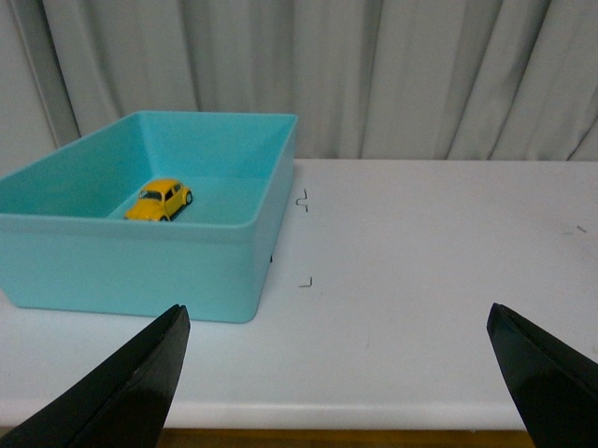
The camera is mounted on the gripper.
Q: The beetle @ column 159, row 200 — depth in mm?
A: 462 mm
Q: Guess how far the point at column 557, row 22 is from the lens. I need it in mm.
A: 516 mm
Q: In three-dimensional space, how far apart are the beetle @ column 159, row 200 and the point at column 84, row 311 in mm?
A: 166 mm
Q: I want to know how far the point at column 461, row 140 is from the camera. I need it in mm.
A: 617 mm
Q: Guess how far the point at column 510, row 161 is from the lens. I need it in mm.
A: 634 mm
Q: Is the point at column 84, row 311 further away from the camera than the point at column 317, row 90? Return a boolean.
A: false
